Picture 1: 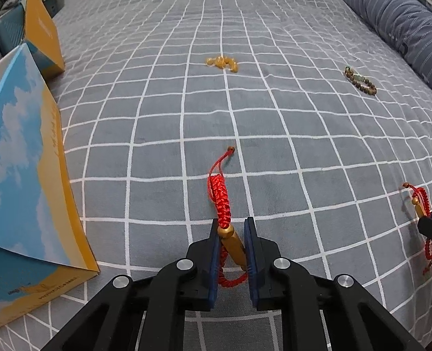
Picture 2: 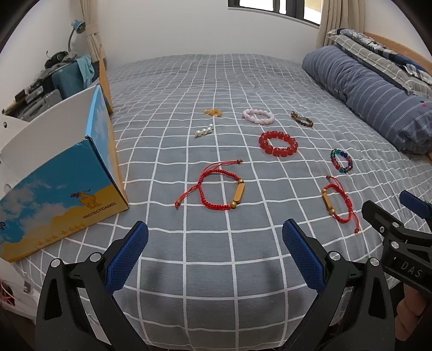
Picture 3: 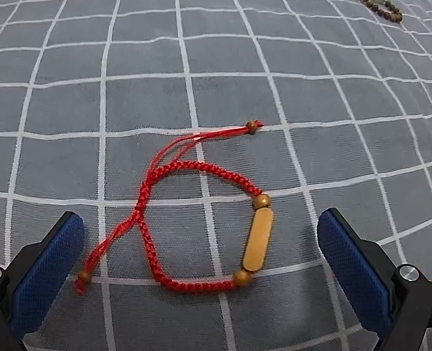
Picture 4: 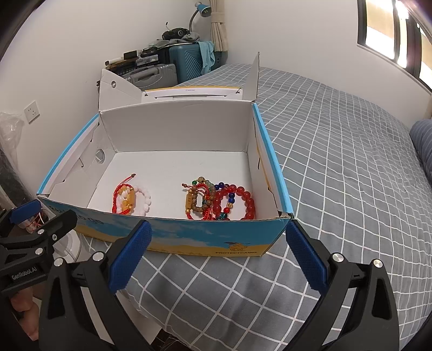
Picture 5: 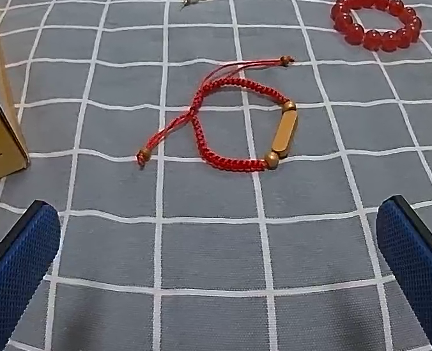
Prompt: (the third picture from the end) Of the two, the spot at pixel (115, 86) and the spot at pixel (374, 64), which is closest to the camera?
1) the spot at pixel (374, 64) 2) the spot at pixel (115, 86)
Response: 2

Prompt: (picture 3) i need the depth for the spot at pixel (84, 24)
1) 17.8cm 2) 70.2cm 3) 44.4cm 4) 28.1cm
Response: 1

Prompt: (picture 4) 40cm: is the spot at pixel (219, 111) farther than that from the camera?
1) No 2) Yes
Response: 1

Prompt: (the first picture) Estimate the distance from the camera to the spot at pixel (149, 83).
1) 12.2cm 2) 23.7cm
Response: 2

